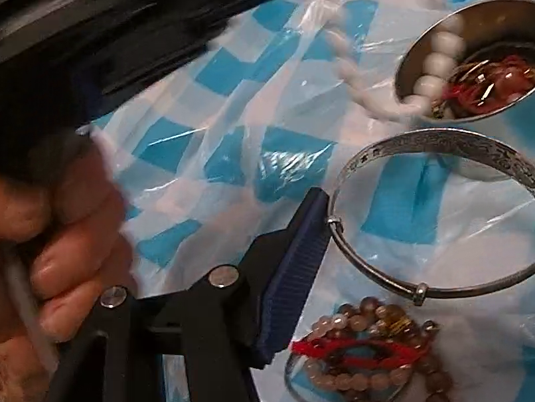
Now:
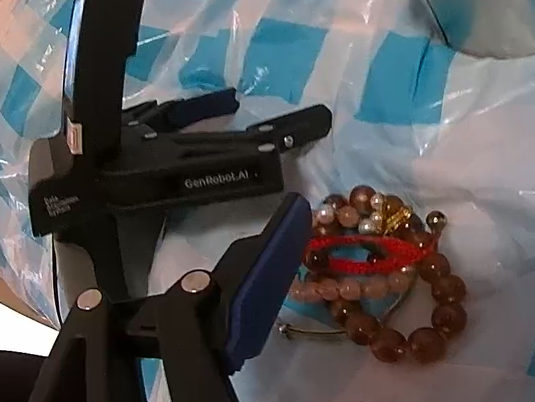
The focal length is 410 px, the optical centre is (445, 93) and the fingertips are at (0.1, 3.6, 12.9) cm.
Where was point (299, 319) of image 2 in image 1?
out of view
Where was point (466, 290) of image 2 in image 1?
[453, 383]
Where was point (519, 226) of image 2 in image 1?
[495, 337]
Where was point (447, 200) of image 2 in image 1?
[439, 312]
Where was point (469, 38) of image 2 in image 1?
[461, 162]
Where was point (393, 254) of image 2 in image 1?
[395, 353]
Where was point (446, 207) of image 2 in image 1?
[438, 318]
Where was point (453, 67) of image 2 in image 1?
[447, 189]
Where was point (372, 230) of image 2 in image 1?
[378, 334]
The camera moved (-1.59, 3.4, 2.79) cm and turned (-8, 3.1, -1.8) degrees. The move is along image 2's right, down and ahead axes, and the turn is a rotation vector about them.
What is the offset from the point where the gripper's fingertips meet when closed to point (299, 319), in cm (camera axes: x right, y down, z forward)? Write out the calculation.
Match in image 1: out of view, so can't triangulate
Depth ~ 13.3 cm
Right of the camera ~ -5.6 cm
Down from the camera ~ 8.7 cm
From the fingertips = (right, down, depth) - fingertips = (-5.6, 8.7, 13.3) - (0.1, 3.6, 12.9) = (-5.7, 5.1, 0.4) cm
Between the fingers? no
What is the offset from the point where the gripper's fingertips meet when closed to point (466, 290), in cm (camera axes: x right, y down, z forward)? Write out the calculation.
Match in image 1: (453, 383)
Lens distortion: significant, but it mostly cancels in the depth
With the camera's turn undone = (453, 383) rotated by (8, -3.1, 1.8) degrees = (424, 304)
Shift in x = 424 - 466 = -42 px
Pixels from centre = 424 - 445 = -21 px
Depth = (focal length * move right - pixels from centre * move ahead) / shift = (410 * (-1.59) - (-21) * 2.79) / (-42) = (-651.9 - (-58.59)) / (-42) = -593.31 / (-42) = 14.1 cm
Right of the camera ~ 0.8 cm
Down from the camera ~ 7.4 cm
From the fingertips = (right, down, depth) - fingertips = (0.8, 7.4, 14.1) - (0.1, 3.6, 12.9) = (0.7, 3.8, 1.2) cm
Between the fingers? no
